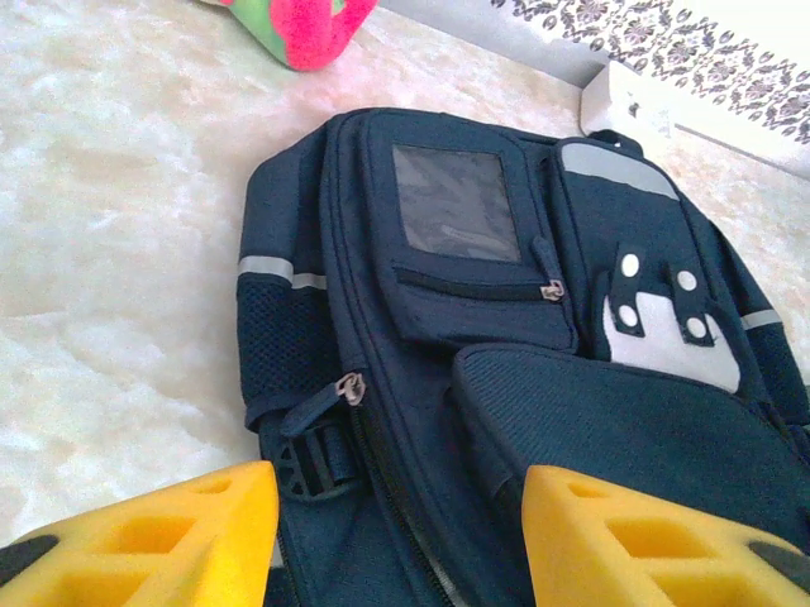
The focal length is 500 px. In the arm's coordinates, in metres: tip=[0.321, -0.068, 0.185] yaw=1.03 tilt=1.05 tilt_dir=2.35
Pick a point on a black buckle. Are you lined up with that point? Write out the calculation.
Black buckle: at (305, 462)
Where the gripper would land if it went straight down: (251, 556)
Offset right in the picture ~ 0.010 m
Offset up in the picture ~ 0.034 m
Picture right, in the arm's axes = (cos(yaw), sin(yaw)) = (cos(1.03), sin(1.03)) = (0.515, 0.857)
Picture up, in the arm's axes = (-sin(yaw), cos(yaw)) = (-0.857, 0.515)
Move = offset right * picture right + offset up * picture up = 0.010 * (0.515, 0.857) + 0.034 * (-0.857, 0.515) = (-0.024, 0.026) m
New position = tip + move = (0.321, -0.068) + (-0.024, 0.026) = (0.297, -0.042) m
Distance to move = sqrt((-0.024)**2 + 0.026**2) = 0.035 m
Lined up (within 0.02 m)? 0.035 >= 0.02, so no
